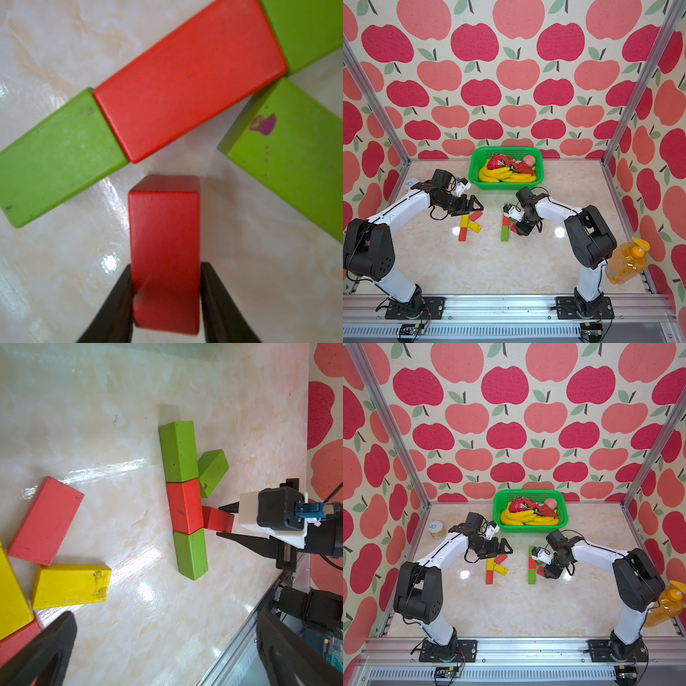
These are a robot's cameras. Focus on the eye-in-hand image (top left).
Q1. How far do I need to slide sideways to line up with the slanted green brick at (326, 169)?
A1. 5.3 centimeters to the right.

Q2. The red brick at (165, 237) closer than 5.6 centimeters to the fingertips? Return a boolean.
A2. True

